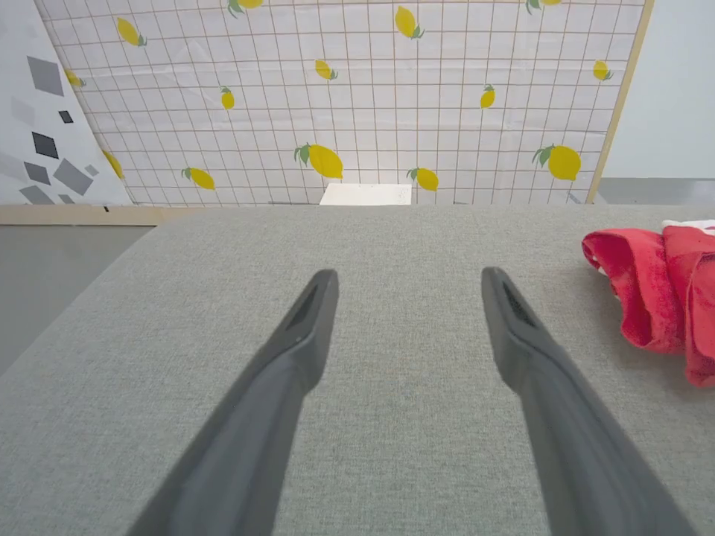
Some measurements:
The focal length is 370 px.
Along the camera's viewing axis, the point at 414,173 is 906 mm out.
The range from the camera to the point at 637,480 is 51 mm.
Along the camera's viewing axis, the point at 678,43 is 771 mm out.
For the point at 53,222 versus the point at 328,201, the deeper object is the point at 53,222.
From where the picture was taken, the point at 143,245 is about 437 mm away.
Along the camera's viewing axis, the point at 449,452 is 201 mm out.
